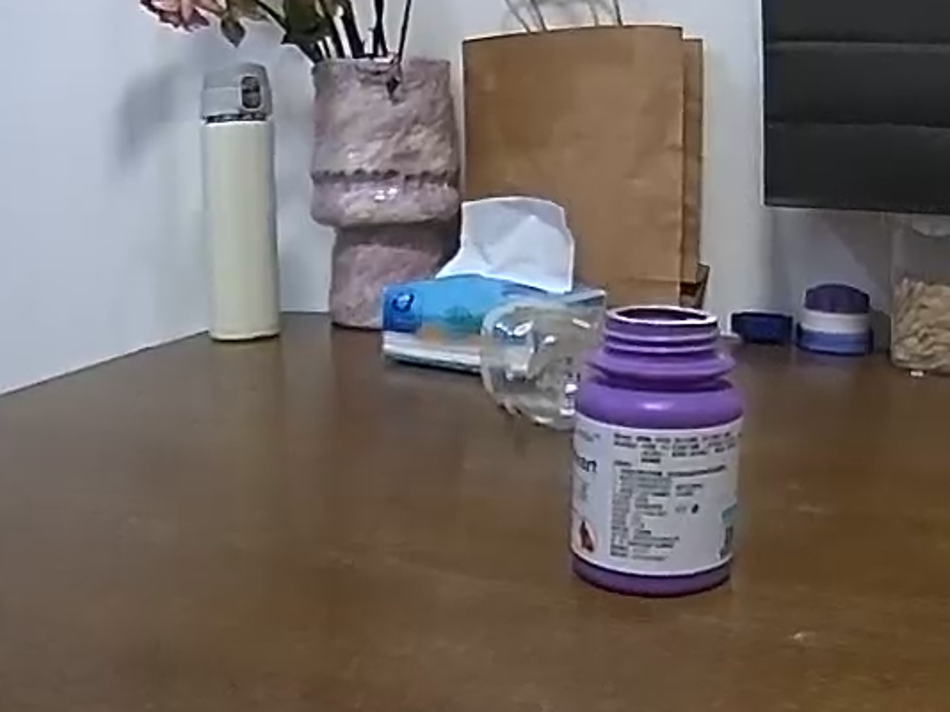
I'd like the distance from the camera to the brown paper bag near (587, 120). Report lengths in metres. That's 0.881 metres.
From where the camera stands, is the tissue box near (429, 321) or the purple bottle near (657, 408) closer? It looks like the purple bottle is nearer.
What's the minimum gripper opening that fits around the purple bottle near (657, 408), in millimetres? Best guess: 59 millimetres.
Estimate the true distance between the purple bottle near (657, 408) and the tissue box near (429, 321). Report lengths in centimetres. I'd say 41.9 centimetres.
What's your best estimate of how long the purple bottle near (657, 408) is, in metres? Roughly 0.105 metres.
